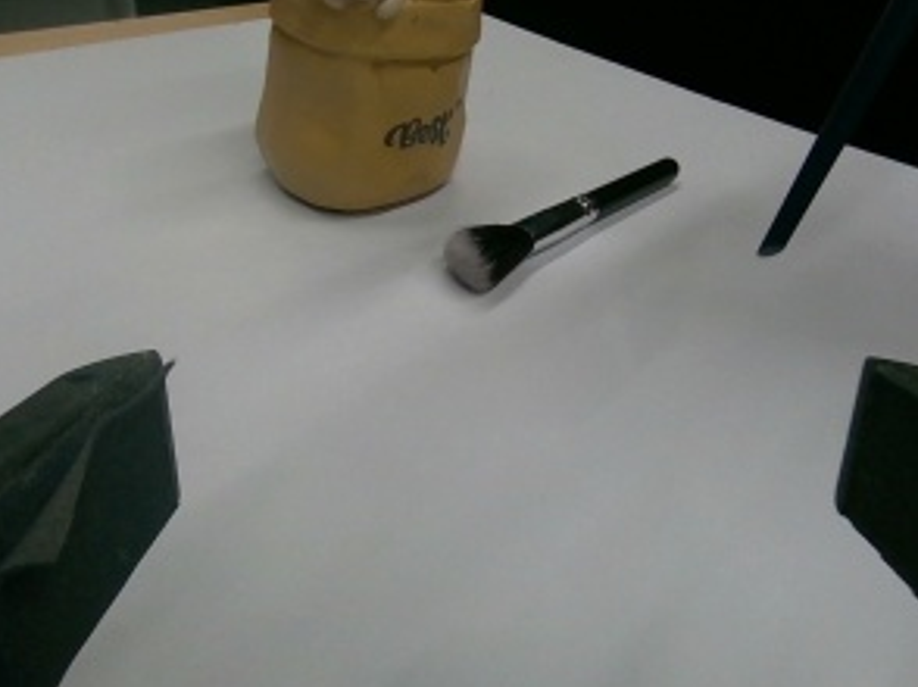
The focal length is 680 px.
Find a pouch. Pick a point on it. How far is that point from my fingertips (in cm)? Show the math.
Where the fingertips would meet: pixel (495, 389), depth ≈ 11.4 cm
Pouch: pixel (363, 98), depth ≈ 23.5 cm
Ahead = object depth - fingertip depth = 23.5 - 11.4 = 12.1 cm
Right of the fingertips ≈ -3.5 cm
Down from the fingertips ≈ -9.3 cm
Distance = sqrt(ahead^2 + right^2 + down^2) = sqrt(12.1^2 + (-3.5)^2 + (-9.3)^2) = 15.7 cm
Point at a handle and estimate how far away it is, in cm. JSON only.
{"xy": [610, 188], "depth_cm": 28.7}
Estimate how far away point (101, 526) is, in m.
0.071
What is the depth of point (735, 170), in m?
0.353
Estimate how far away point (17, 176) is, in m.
0.258
